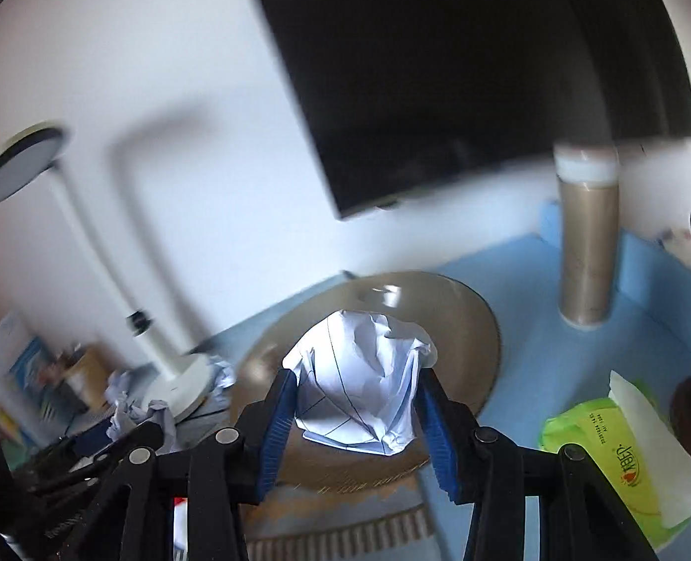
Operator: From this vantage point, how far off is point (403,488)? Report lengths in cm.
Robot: Approximately 21.4 centimetres.
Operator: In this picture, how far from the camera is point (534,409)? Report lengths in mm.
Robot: Depth: 225 millimetres.
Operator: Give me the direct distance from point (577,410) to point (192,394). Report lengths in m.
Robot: About 0.471 metres apart.
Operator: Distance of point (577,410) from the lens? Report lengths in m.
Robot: 0.157 metres, roughly.
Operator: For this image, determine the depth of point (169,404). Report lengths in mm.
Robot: About 392 millimetres.
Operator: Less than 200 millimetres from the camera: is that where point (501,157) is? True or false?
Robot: false
